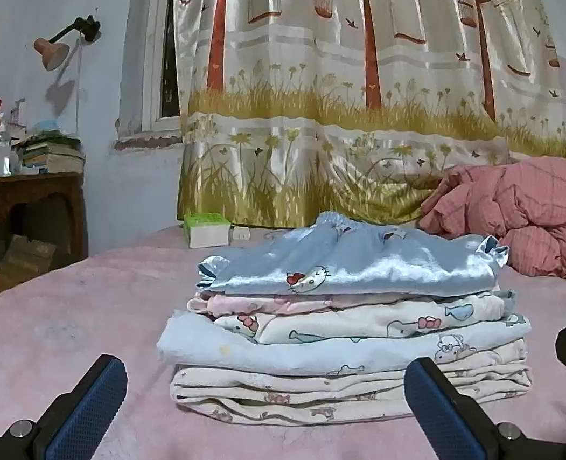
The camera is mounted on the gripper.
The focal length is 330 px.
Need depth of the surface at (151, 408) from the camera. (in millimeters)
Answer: 209 mm
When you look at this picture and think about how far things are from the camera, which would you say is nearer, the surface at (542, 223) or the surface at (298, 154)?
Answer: the surface at (542, 223)
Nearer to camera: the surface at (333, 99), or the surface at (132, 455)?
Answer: the surface at (132, 455)
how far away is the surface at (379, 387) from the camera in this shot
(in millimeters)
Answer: 220 mm
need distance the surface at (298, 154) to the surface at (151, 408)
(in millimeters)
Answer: 803 mm
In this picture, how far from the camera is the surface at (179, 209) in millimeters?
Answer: 943 mm
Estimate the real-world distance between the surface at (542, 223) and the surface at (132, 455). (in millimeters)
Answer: 906 mm
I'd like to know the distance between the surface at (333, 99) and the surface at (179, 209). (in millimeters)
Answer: 581 mm
